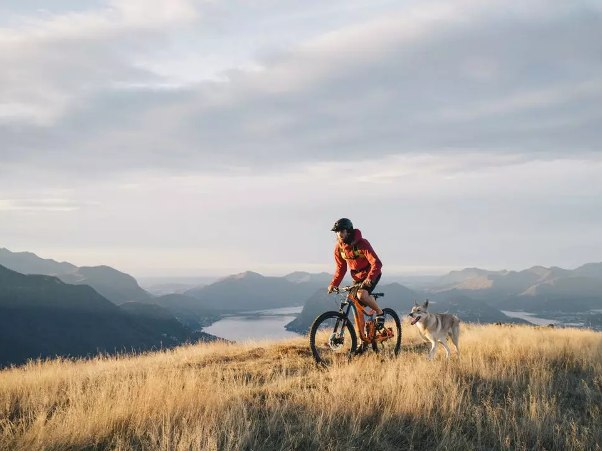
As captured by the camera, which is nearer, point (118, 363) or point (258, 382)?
point (258, 382)

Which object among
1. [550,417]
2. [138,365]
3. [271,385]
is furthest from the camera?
[138,365]

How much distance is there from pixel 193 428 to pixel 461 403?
3790 mm

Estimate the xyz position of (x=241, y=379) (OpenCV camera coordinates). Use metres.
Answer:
(-1.07, 2.81, 7.28)

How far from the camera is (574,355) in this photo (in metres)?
9.57

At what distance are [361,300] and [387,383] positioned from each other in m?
2.31

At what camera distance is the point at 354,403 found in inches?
218

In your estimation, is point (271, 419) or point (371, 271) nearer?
point (271, 419)

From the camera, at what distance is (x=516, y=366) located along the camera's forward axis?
821 cm

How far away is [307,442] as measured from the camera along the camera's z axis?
4.73m

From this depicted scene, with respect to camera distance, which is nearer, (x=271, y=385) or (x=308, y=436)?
(x=308, y=436)

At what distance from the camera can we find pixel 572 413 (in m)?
6.13

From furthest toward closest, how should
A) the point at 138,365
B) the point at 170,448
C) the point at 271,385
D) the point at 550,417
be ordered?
1. the point at 138,365
2. the point at 271,385
3. the point at 550,417
4. the point at 170,448

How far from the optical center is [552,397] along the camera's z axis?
21.4ft

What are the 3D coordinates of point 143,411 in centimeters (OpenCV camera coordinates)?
(-201, 241, 520)

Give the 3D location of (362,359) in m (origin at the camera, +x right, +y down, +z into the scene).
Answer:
(1.28, 2.82, 8.33)

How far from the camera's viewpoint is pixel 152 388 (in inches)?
237

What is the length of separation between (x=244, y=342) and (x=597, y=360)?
950 cm

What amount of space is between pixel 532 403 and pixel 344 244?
4.23 m

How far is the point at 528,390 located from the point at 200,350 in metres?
8.60

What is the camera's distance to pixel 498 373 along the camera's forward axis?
7.53 metres

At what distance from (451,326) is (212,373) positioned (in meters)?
5.56

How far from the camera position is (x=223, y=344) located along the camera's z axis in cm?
1304
